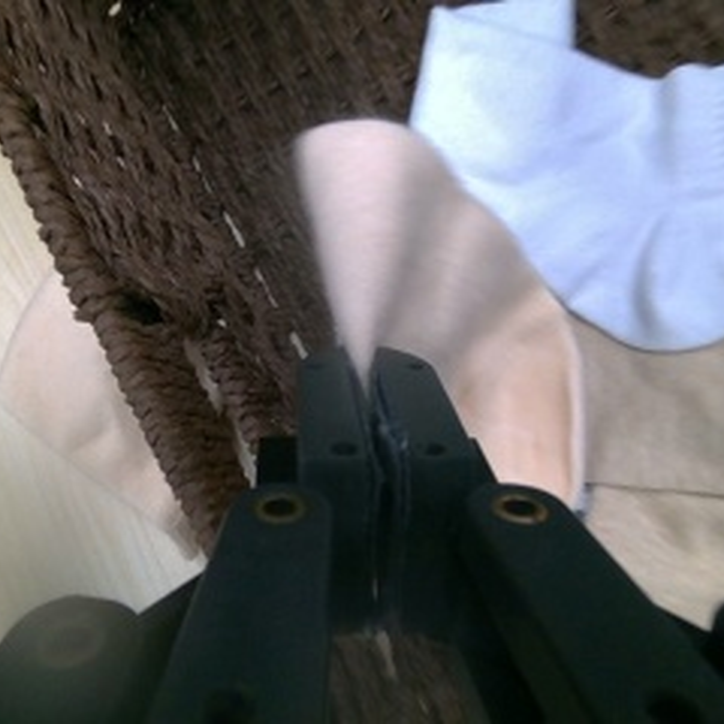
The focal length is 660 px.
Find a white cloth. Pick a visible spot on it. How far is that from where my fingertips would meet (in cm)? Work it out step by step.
Where the fingertips would meet: pixel (352, 399), depth: about 11.2 cm
White cloth: pixel (707, 185), depth: about 19.3 cm
Ahead = object depth - fingertip depth = 19.3 - 11.2 = 8.1 cm
Right of the fingertips: about 11.2 cm
Down from the fingertips: about -5.9 cm
Straight-line distance = sqrt(ahead^2 + right^2 + down^2) = sqrt(8.1^2 + 11.2^2 + (-5.9)^2) = 15.0 cm
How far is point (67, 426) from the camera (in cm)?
23.4
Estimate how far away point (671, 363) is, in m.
0.191
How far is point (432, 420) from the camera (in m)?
0.088
